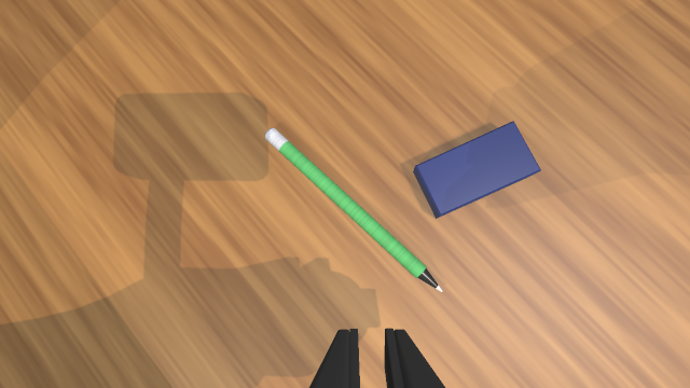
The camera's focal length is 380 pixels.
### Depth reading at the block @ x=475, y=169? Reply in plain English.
Measured from the camera, the block @ x=475, y=169 is 16.8 cm away.

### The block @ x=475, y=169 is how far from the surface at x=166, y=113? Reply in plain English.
The real-world distance between the surface at x=166, y=113 and the block @ x=475, y=169 is approximately 16.0 cm.

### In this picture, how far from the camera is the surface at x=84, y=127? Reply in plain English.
The surface at x=84, y=127 sits 20.9 cm from the camera.

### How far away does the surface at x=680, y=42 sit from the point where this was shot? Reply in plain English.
The range from the camera to the surface at x=680, y=42 is 18.1 cm.

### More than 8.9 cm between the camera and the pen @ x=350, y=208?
Yes.

